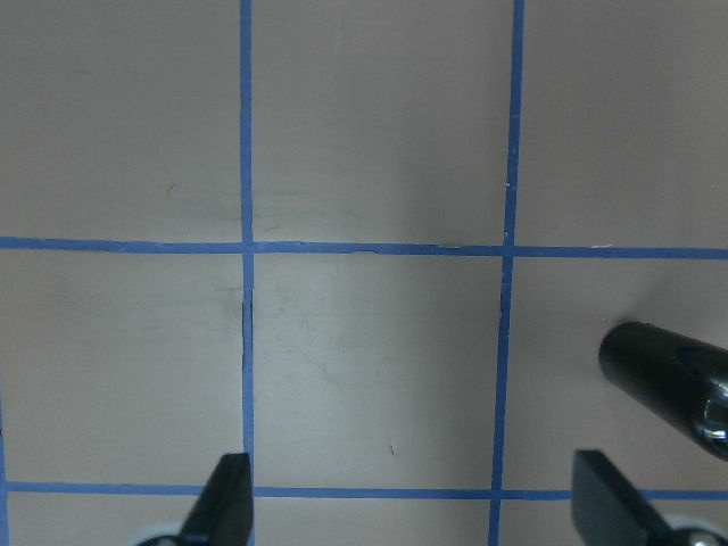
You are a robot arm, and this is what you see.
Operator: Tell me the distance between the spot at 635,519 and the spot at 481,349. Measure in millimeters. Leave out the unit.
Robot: 392
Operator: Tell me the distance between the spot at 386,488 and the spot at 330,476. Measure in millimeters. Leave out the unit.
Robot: 56
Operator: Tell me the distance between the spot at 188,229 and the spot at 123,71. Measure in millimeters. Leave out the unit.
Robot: 150
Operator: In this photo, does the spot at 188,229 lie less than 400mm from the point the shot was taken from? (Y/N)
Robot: N
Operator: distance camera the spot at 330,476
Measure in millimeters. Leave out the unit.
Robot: 512
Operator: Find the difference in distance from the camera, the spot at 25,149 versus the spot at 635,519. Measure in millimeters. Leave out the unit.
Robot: 363
